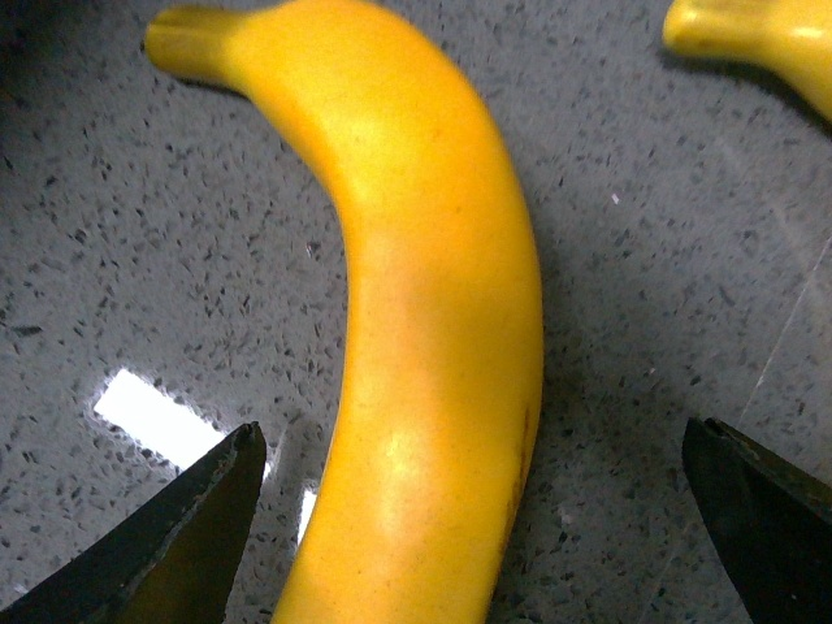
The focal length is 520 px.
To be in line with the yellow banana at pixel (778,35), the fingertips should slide 78 millimetres right.
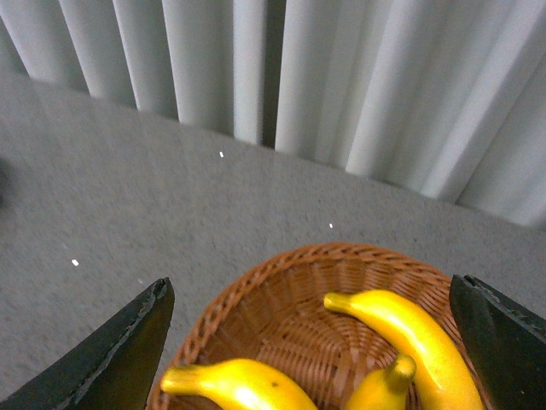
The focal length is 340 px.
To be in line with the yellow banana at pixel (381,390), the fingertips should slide 58 millimetres right.
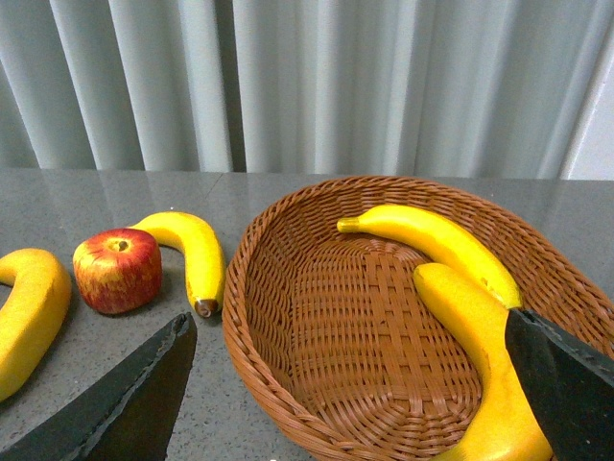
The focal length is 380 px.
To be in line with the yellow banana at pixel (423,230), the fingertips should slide 106 millimetres right.
